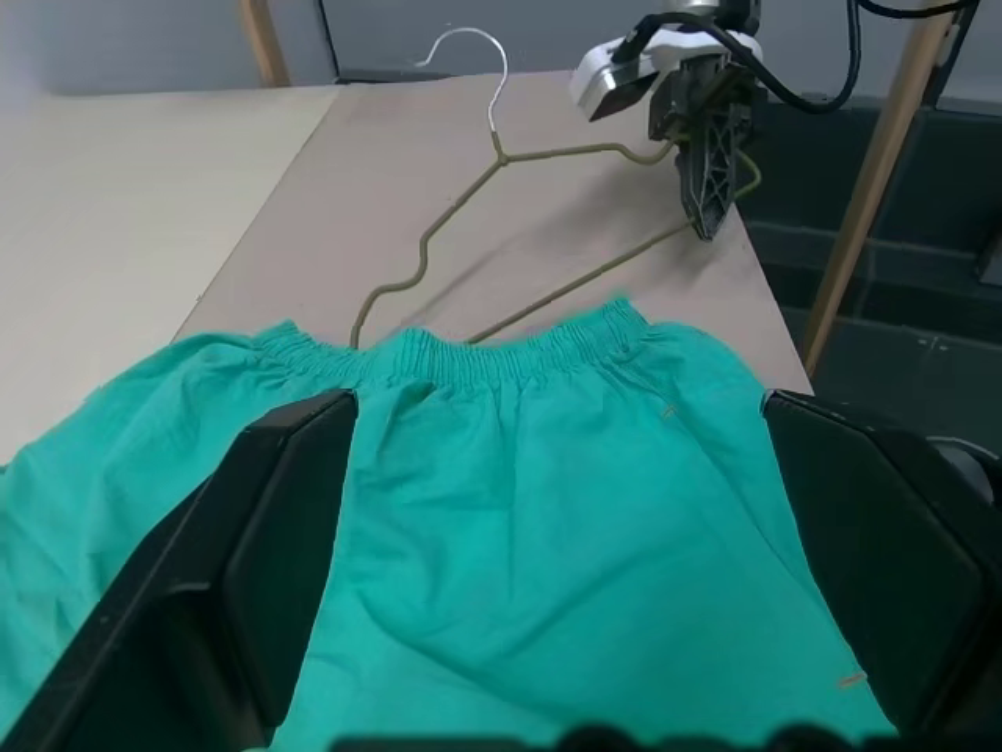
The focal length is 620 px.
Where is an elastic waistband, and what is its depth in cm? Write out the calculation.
Location: (603, 332)
Edge pixels: (280, 361), (643, 335)
Span in the image = sqrt((643 - 280)^2 + (361 - 335)^2) = 364 px
Real span ≈ 19.7 cm
Depth = focal length * real span / span in the image = 620 * 19.7 / 364 = 33.6 cm
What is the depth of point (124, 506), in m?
0.278
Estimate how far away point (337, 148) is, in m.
0.587
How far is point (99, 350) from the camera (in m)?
0.391
